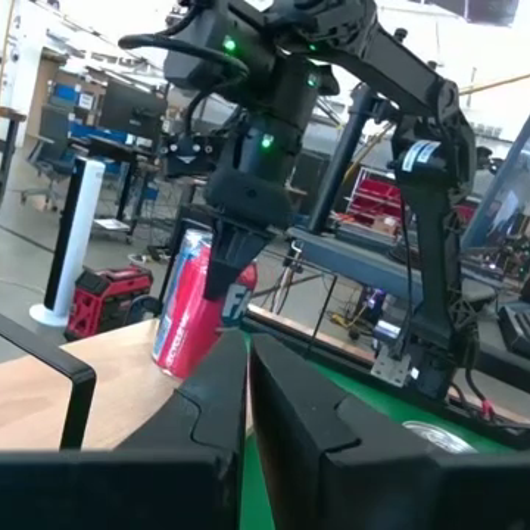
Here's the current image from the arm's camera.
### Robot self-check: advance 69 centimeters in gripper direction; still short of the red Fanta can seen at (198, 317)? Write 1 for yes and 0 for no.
0

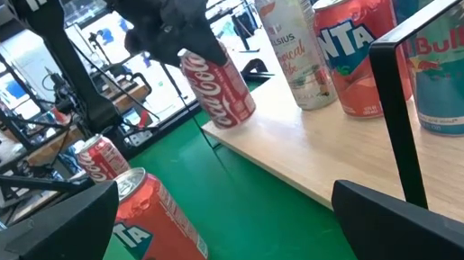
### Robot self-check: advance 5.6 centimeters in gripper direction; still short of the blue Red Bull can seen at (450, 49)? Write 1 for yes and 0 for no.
1

